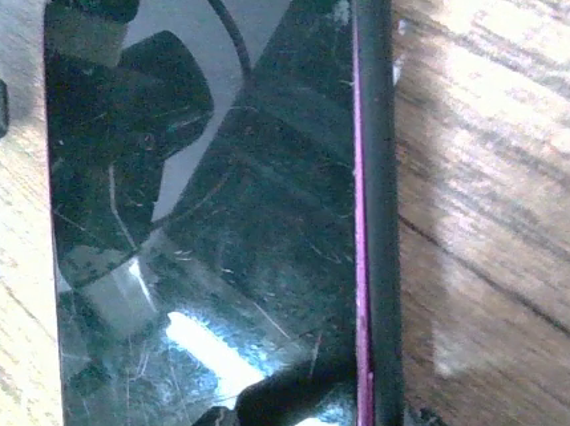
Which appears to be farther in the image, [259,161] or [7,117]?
[7,117]

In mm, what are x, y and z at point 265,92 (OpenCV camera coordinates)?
(-3, -22, 96)

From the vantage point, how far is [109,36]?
0.11 metres

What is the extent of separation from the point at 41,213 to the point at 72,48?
52 millimetres

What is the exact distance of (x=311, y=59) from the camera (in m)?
0.09

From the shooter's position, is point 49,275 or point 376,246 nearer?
point 376,246

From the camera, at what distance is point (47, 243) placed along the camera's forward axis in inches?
5.77

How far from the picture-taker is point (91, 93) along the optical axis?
0.374 feet

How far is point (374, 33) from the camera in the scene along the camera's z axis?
0.288 feet

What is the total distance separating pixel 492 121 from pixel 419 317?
0.04 metres

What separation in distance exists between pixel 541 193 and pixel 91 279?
0.09m

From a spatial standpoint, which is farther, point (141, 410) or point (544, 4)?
point (141, 410)

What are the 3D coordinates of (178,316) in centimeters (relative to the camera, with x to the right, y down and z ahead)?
(-2.2, 2.1, 10.5)

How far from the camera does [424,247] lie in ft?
0.31

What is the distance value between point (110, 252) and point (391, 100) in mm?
67

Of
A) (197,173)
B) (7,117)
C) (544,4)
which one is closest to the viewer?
(544,4)

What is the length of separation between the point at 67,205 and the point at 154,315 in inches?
1.30

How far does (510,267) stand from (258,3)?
0.211ft

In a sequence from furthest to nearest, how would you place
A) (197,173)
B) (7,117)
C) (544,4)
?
(7,117) → (197,173) → (544,4)

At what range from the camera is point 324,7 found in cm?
9.0

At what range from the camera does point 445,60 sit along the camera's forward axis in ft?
0.30

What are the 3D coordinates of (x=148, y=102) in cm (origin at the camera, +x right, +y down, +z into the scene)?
(-2.7, -2.2, 10.7)

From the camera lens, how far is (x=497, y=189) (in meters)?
0.09
